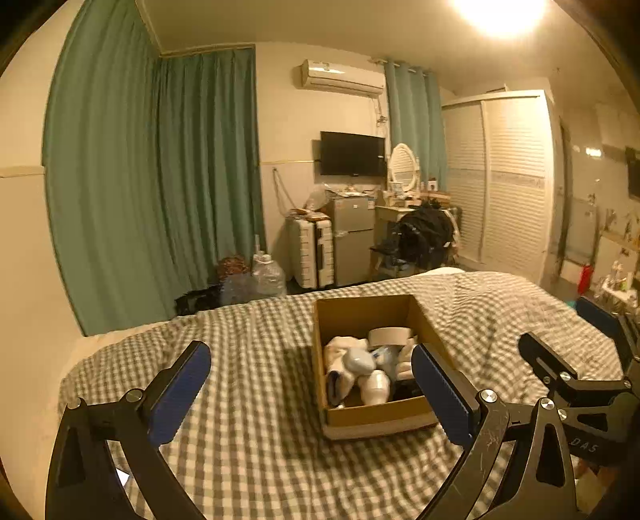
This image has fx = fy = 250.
Which has the lower depth value, the white bottle at [376, 387] or the wall television at [353, 155]? The closer one is the white bottle.
How far does the camera sit from the white sock at [340, 353]? Approximately 36.4 centimeters.
Work out whether the white suitcase at [311, 253] or the cardboard box at [376, 415] is the more distant one. I'd go with the white suitcase.
distance from camera to the small fridge at [353, 237]? Looks like 198.2 centimeters.
Need depth of the pale rounded case at [360, 361] from the camera. 34.1 centimeters from the camera.
For the log: distance between the checked bedspread at [247, 399] and the pale rounded case at [360, 361]? It's about 16.9 centimeters.
Is the point at [291, 174] located more distant from the camera compared to the point at [199, 447]? (Y/N) Y
